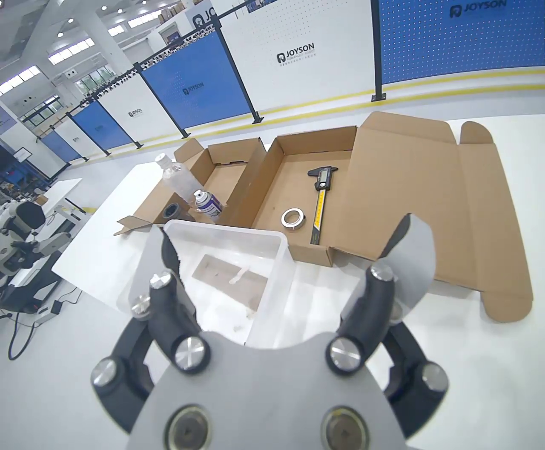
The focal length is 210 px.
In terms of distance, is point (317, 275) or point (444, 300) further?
point (317, 275)

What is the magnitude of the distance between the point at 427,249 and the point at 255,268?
354 mm

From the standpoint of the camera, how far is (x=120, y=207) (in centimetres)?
82.3

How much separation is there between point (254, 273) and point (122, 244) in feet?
1.70

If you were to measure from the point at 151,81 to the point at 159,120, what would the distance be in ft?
2.63

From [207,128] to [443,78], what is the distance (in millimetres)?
3063

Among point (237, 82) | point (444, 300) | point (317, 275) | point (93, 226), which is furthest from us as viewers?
point (237, 82)

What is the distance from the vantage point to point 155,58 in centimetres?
259.2

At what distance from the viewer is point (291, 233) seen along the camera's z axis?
0.43 meters

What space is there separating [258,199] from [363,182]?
244 mm

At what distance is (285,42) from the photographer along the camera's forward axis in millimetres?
1970

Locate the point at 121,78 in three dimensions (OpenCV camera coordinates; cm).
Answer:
(-237.4, -215.9, 301.4)

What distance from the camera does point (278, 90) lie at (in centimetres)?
241.2

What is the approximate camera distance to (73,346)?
1454 millimetres

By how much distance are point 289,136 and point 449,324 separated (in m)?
0.49

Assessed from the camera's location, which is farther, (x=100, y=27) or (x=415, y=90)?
(x=100, y=27)

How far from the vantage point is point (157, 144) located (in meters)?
3.90

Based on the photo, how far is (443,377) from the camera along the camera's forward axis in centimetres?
6.1

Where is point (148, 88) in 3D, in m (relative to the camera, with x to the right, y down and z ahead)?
(-1.922, -1.975, 3.030)

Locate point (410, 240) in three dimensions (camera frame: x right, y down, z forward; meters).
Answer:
(0.058, 0.010, 0.084)

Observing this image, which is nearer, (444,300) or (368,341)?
(368,341)

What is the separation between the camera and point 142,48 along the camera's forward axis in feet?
11.75

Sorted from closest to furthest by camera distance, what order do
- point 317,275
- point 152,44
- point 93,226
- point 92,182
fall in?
point 317,275, point 93,226, point 152,44, point 92,182
